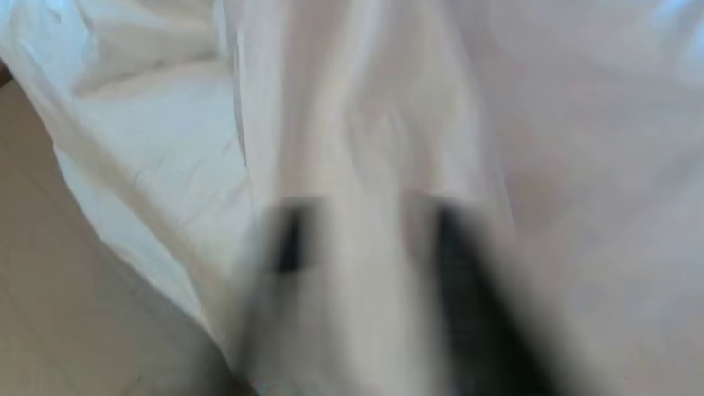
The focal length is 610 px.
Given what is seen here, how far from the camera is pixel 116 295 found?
1252 mm

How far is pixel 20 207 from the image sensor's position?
1454mm

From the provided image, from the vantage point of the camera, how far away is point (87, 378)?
1161 mm

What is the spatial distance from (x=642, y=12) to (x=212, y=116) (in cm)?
41.3

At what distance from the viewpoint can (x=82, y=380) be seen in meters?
1.163

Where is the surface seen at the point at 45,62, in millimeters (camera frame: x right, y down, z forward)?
(-411, -182, 812)

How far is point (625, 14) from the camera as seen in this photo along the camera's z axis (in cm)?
50.6

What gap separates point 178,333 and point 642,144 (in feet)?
3.126

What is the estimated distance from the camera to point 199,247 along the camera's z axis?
0.600 m

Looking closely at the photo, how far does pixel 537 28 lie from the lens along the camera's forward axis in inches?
20.55

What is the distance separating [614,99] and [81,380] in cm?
109.3

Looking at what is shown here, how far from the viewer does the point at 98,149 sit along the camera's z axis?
71.9 cm

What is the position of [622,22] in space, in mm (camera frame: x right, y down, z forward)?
(214, -139, 504)

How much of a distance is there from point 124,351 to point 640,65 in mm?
1044

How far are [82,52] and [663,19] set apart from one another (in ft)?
1.974

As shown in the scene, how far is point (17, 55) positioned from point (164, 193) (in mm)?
428

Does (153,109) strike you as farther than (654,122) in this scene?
Yes

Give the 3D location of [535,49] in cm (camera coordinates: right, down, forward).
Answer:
(14.8, -12.0, 51.2)

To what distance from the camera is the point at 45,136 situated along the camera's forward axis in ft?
5.135
